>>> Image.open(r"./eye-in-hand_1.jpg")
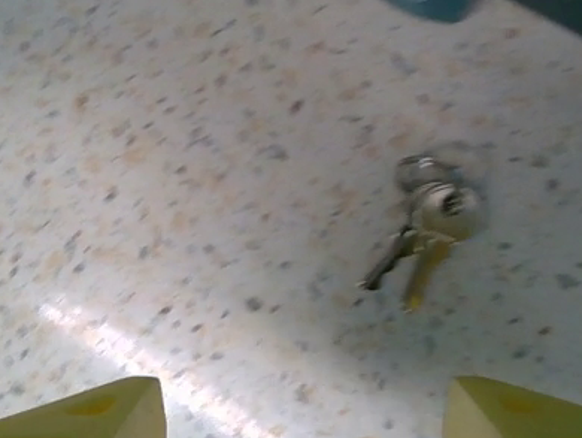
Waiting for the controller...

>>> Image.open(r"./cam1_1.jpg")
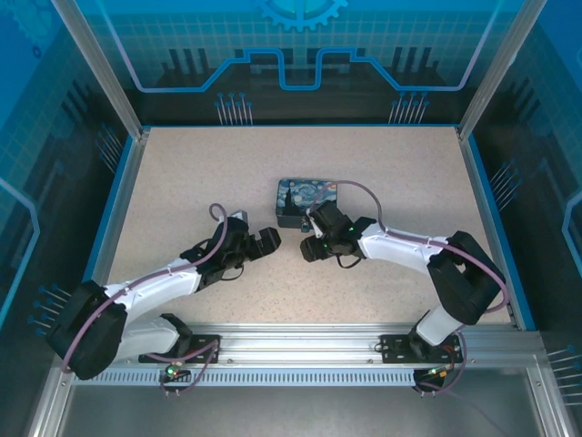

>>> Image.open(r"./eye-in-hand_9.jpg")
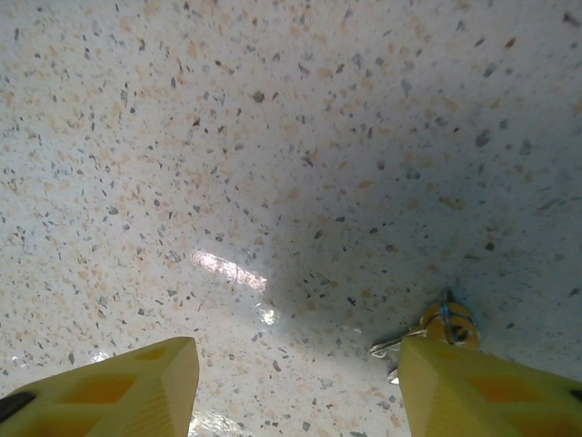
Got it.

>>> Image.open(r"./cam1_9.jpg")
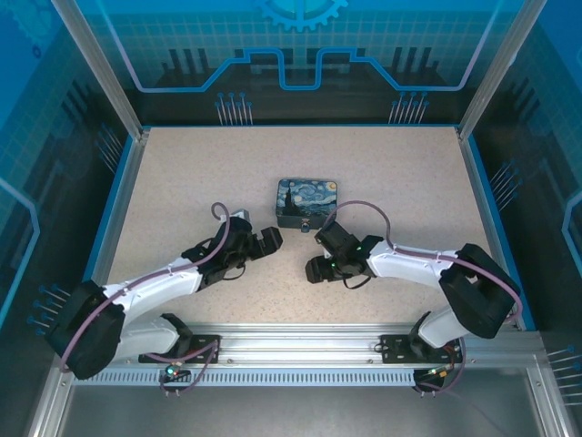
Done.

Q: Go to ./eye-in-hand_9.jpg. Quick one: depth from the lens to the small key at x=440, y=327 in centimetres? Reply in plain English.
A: That's 9.7 cm.
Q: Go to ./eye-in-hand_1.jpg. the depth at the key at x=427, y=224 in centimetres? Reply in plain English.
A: Looks like 13.2 cm.
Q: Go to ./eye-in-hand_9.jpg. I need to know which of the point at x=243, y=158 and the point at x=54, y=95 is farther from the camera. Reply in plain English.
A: The farther one is the point at x=54, y=95.
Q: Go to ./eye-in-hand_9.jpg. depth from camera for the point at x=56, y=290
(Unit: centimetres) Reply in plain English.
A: The point at x=56, y=290 sits about 14.9 cm away.
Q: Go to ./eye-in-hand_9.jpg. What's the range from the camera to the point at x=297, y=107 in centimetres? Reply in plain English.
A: It's roughly 10.3 cm from the lens.
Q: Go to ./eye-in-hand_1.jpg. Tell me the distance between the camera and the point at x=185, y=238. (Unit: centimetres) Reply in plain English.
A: 14.6 cm.
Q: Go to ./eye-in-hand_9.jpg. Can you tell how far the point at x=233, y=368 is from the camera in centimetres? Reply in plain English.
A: About 12.5 cm.
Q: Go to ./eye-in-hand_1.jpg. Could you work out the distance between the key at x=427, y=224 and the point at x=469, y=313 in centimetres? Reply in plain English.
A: I'd say 2.2 cm.
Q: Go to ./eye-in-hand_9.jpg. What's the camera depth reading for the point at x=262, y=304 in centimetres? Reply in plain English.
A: The camera is 11.7 cm from the point at x=262, y=304.
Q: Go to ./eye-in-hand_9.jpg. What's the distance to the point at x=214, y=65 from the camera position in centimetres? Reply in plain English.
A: The point at x=214, y=65 sits about 10.9 cm away.
